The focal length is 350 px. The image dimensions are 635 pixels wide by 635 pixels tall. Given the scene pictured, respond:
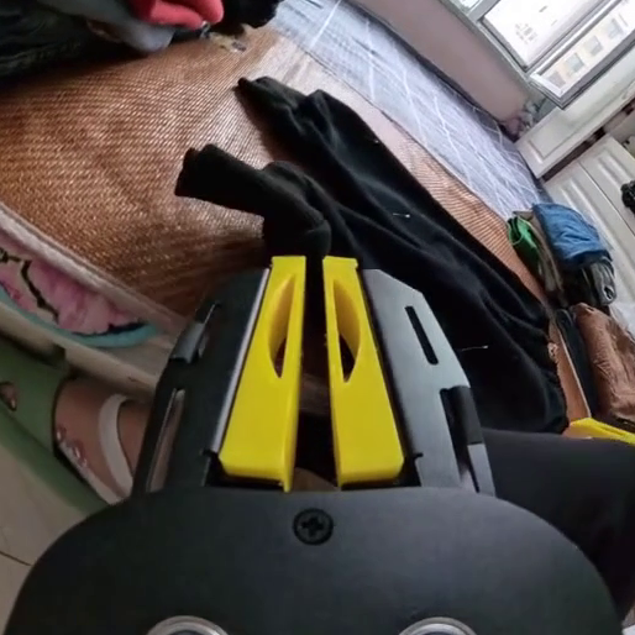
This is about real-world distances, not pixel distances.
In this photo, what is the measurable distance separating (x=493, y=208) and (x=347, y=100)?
0.708 metres

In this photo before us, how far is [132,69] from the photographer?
31.2 centimetres

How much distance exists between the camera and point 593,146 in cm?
174.4

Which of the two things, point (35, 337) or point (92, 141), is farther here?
point (35, 337)

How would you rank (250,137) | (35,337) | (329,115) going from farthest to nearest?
(329,115) → (250,137) → (35,337)

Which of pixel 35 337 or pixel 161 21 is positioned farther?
pixel 35 337

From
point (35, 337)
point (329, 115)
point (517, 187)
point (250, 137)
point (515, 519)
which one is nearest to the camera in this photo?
point (515, 519)

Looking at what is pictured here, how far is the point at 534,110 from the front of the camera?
228.7cm

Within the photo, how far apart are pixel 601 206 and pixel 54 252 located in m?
2.476

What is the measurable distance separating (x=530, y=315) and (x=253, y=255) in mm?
649

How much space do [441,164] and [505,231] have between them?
0.327 metres

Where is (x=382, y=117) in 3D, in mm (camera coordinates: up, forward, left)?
(531, 824, -178)

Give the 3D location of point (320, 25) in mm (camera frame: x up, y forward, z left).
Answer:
(1072, 994, -12)

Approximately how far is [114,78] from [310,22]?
1.018 m

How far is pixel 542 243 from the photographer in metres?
1.010

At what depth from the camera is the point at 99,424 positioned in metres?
0.341

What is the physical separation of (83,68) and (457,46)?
2.819 m

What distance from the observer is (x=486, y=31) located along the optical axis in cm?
197.6

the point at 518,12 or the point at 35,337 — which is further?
the point at 518,12

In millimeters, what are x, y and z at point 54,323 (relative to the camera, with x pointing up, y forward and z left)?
(-13, 247, 221)

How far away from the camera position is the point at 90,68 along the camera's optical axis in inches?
10.69

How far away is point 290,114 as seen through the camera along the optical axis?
44.9cm

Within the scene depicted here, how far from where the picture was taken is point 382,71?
115.9 centimetres
